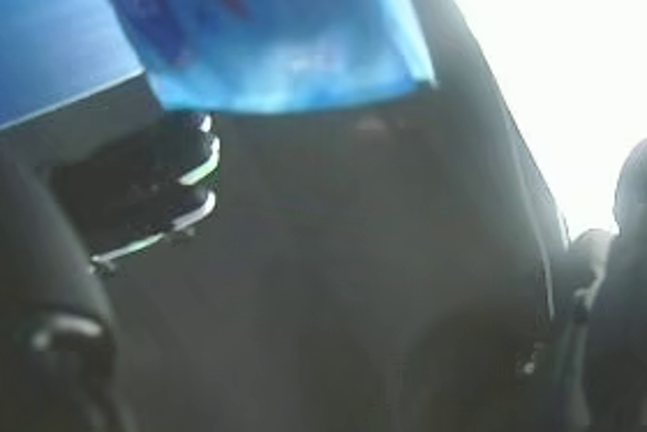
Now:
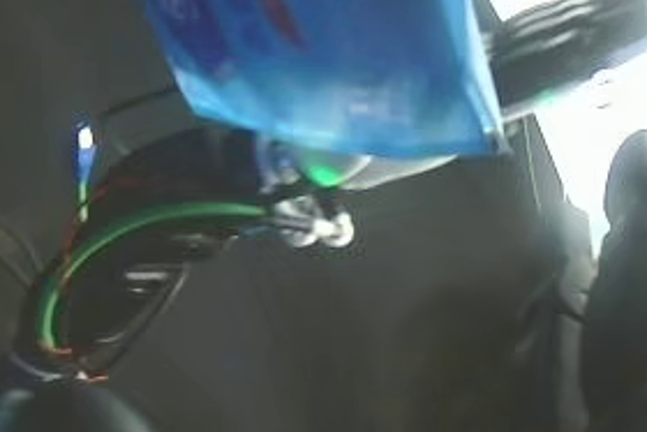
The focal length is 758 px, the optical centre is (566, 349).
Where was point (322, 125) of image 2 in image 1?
[270, 90]
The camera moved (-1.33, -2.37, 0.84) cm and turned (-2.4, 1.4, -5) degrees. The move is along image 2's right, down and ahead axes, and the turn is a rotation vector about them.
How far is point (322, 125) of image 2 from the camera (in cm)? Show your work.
Match in image 1: (270, 90)
Lens distortion: small
Corrected for the turn = (270, 90) rotated by (2.4, -1.4, 5) degrees = (269, 25)
Disparity in y = 25 - 125 = -100 px
Pixels from centre = 25 - 349 = -324 px
Depth = (focal length · move down - pixels from centre · move ahead) / disparity = (758 · (-2.37) - (-324) · 0.84) / (-100) = (-1796.46 - (-272.16)) / (-100) = -1524.3 / (-100) = 15.2 cm
